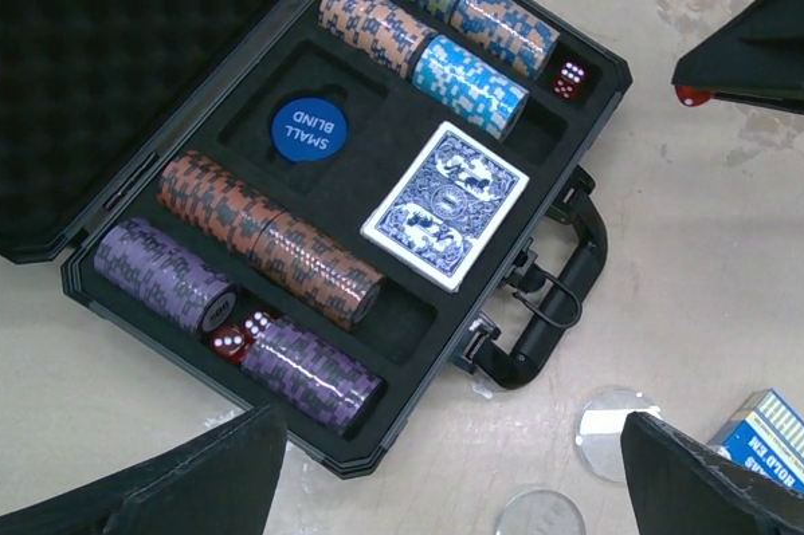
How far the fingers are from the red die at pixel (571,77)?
0.327 meters
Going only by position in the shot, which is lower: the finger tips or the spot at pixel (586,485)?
the spot at pixel (586,485)
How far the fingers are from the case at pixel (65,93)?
0.322 meters
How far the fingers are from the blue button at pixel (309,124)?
0.297 meters
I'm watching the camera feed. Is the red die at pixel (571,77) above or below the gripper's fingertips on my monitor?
above
